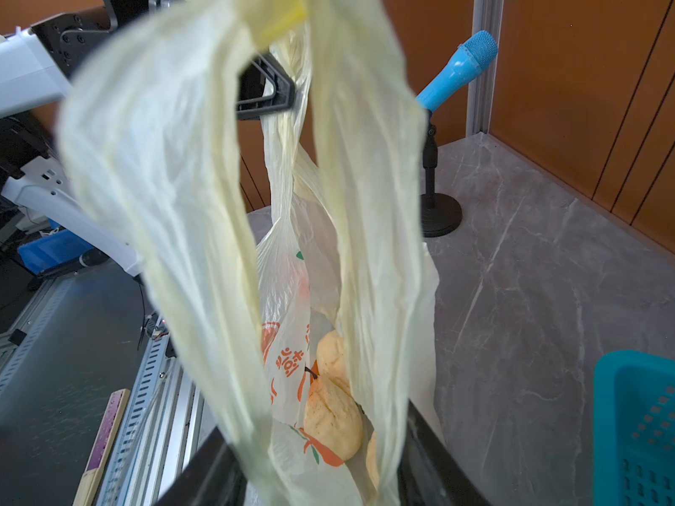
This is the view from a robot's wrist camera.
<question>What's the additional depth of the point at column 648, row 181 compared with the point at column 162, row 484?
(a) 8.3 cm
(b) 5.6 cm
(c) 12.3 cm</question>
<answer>(a)</answer>
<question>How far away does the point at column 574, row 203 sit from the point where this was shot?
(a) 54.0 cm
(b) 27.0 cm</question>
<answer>(a)</answer>
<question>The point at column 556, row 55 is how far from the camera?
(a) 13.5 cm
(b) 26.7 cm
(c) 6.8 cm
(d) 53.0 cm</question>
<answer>(d)</answer>
